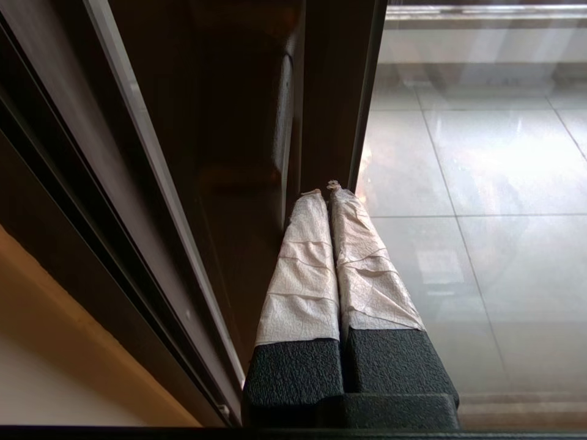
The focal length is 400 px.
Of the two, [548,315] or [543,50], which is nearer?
[548,315]

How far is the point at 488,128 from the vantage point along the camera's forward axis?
5.773 ft

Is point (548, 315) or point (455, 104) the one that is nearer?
point (548, 315)

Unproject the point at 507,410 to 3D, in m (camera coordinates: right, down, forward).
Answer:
(0.583, 0.522, 1.074)

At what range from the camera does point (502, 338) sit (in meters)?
1.198

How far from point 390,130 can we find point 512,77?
71.5 cm

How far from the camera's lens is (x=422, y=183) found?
1.585 meters

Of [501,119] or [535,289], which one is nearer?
[535,289]

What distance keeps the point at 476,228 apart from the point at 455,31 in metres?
0.950

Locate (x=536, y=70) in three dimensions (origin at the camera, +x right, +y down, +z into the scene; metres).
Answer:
(1.179, -0.726, 1.930)

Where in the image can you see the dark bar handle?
(284, 116)

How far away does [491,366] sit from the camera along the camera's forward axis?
115.2 cm

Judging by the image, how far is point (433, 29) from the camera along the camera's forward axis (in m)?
1.796

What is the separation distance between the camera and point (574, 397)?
1.097 m

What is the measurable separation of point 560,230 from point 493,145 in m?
0.451

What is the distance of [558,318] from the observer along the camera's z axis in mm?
1243

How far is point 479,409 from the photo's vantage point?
107.8 centimetres

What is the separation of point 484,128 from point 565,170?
362mm
